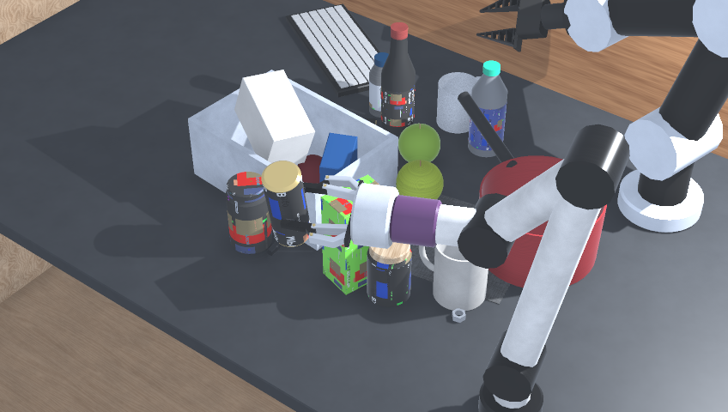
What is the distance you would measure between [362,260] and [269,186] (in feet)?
1.099

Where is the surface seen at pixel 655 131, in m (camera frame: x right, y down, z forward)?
(0.460, -0.117, 1.868)

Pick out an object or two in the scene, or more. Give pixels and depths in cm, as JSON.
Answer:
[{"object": "mug", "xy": [450, 103], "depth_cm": 214.0}, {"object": "jar", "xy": [389, 275], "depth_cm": 178.5}]

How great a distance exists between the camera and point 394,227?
5.082ft

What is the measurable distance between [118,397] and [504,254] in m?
1.251

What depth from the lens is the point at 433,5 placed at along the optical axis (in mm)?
2434

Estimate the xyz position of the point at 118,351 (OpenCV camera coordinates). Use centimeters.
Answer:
(-54.1, 32.0, 260.2)

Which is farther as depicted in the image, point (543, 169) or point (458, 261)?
point (543, 169)

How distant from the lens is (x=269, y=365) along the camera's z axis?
174.7cm

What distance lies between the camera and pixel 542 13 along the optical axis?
2093 mm

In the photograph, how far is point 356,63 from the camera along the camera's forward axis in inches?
91.59

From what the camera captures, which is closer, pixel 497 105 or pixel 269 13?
pixel 497 105

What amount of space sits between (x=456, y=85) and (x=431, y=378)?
26.43 inches

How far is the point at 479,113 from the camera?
199.4cm

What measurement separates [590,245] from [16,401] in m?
1.314

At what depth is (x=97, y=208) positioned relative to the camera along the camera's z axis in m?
2.019

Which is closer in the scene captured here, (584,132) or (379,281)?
(584,132)

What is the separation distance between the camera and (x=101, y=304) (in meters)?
2.713
